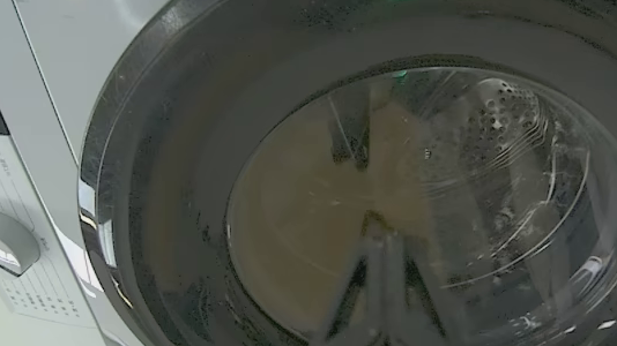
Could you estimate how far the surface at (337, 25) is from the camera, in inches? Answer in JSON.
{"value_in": 12.3}

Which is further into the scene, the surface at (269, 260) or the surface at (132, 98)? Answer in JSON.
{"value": "surface at (269, 260)"}

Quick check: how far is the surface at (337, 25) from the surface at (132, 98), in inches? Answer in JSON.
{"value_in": 4.8}

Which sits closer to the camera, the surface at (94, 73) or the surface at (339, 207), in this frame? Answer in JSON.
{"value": "surface at (94, 73)"}

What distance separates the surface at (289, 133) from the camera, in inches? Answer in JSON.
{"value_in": 15.7}

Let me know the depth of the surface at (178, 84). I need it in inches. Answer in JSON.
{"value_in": 13.3}

